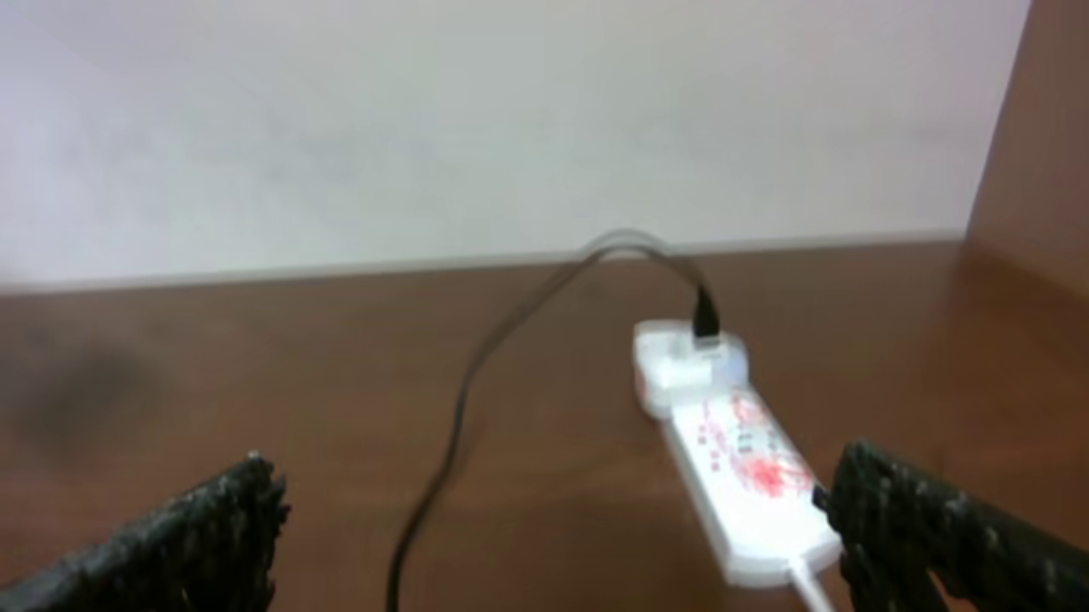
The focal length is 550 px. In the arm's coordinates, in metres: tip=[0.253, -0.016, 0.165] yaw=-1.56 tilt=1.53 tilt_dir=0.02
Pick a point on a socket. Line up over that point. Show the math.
Socket: pixel (746, 471)
Going straight down, the gripper lands: below the picture
Offset right in the picture ~ 0.109 m
Offset up in the picture ~ 0.165 m
Picture right, in the arm's axes = (cos(yaw), sin(yaw)) = (cos(-1.56), sin(-1.56)) = (0.011, -1.000)
Picture up, in the arm's axes = (-sin(yaw), cos(yaw)) = (1.000, 0.011)
Move = offset right * picture right + offset up * picture up = 0.109 * (0.011, -1.000) + 0.165 * (1.000, 0.011) = (0.166, -0.107) m
Target = tip + move = (0.253, -0.016) + (0.166, -0.107) = (0.419, -0.123) m
Distance to move = sqrt(0.166**2 + (-0.107)**2) = 0.197 m
Lined up before moving (within 0.02 m)? 0.197 >= 0.02, so no
